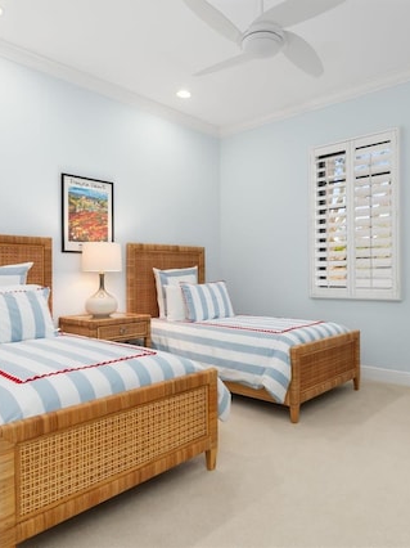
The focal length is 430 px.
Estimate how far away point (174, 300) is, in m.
4.402
